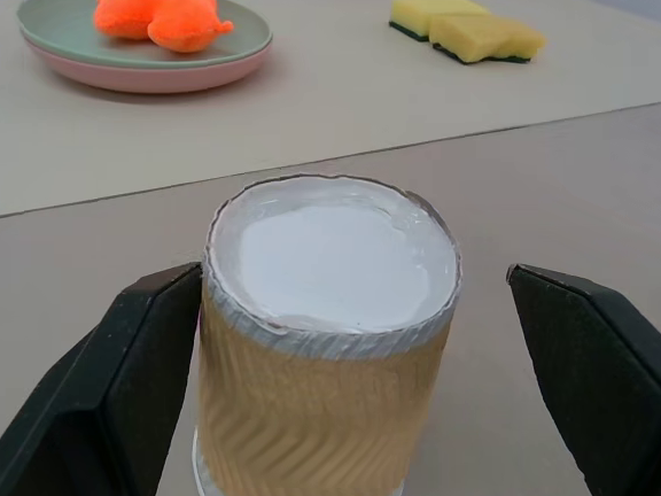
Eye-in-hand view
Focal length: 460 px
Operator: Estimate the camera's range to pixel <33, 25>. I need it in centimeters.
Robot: 32.8 centimetres.
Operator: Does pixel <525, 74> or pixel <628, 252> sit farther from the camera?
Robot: Pixel <525, 74>.
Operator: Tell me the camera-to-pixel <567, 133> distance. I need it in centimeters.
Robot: 35.6 centimetres.
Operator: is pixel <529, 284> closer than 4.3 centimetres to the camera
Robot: No.
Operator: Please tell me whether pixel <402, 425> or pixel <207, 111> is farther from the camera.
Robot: Pixel <207, 111>.
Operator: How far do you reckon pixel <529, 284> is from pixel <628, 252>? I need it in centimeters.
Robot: 19.1 centimetres.
